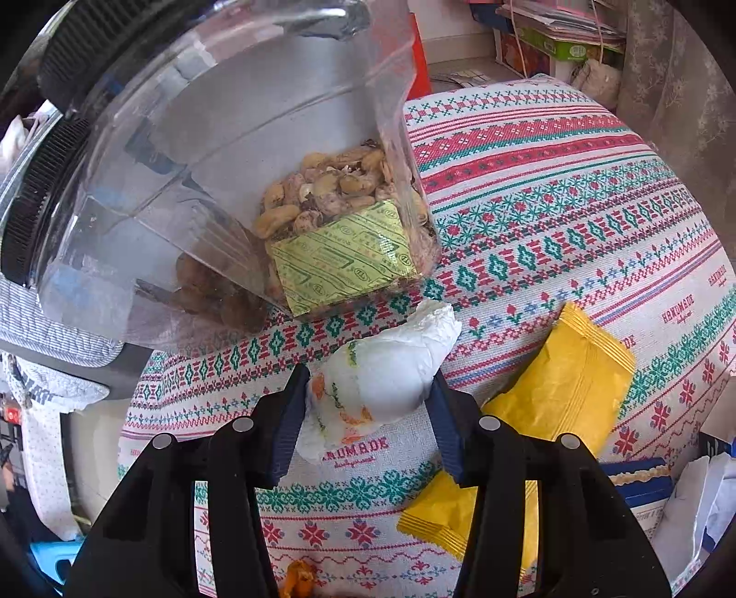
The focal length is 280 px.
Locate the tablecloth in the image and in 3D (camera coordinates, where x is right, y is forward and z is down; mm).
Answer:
[529, 207], at (97, 144, -55)

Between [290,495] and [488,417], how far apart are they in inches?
4.67

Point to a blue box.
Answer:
(644, 483)

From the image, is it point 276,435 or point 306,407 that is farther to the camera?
point 306,407

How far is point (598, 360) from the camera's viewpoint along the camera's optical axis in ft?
0.317

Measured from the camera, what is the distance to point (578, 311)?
0.355 ft

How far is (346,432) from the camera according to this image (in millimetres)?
100

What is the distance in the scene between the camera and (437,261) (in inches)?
5.59

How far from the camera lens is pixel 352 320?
149mm

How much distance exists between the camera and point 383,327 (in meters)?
0.142

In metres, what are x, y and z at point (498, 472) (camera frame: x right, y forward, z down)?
(0.030, 0.052, 0.040)

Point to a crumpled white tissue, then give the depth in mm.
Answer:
[387, 382], 95 mm

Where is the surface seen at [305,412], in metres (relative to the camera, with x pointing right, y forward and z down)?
(-0.024, 0.102, 0.043)

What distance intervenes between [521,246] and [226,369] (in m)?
0.196

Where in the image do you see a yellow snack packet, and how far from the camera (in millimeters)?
(566, 382), 99 millimeters

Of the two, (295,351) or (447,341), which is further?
(295,351)

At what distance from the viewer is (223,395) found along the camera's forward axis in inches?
6.36

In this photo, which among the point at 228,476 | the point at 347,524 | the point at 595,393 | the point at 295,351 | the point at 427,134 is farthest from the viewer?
the point at 427,134

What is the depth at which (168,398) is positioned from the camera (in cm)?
18.6

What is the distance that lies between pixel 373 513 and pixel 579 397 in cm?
11.3

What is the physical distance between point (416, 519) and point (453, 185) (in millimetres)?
183
